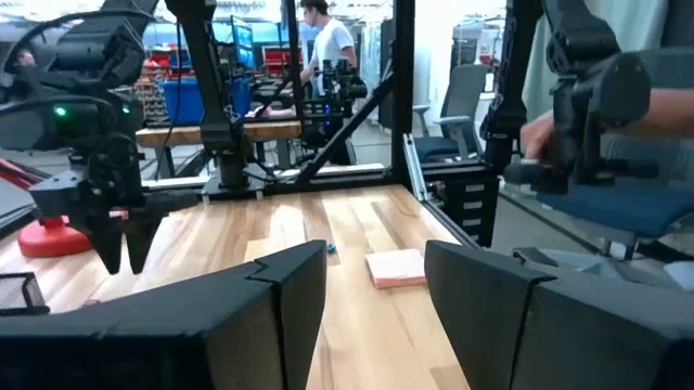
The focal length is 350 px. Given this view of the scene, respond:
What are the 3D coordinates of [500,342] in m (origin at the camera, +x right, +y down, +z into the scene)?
(0.031, 0.029, 0.071)

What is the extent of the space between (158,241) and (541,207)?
2.756 metres

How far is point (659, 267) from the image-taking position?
1.728m

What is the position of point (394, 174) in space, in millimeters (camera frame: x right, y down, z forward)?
(100, -52, 784)

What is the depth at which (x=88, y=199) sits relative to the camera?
366 millimetres

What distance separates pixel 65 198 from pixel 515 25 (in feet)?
2.538

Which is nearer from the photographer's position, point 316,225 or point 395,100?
point 316,225

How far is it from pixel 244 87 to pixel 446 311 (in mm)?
1972

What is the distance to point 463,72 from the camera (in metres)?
2.571

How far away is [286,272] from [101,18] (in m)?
0.487

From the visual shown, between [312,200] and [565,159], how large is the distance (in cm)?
44.3

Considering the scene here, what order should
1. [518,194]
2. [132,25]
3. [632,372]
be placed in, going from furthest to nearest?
[518,194]
[132,25]
[632,372]

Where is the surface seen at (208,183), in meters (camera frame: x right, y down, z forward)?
(-0.304, -0.032, 0.757)

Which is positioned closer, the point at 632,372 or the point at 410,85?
the point at 632,372

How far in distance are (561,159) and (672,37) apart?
204.9cm

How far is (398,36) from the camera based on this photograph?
687mm

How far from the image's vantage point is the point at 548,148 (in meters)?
0.464

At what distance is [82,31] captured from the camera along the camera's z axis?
38.8cm

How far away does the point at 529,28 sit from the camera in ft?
2.239

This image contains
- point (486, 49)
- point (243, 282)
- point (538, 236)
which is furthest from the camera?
point (486, 49)

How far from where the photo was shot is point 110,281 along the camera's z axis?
459 millimetres

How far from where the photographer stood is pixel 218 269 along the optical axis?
478 millimetres

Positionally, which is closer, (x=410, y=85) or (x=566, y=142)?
(x=566, y=142)
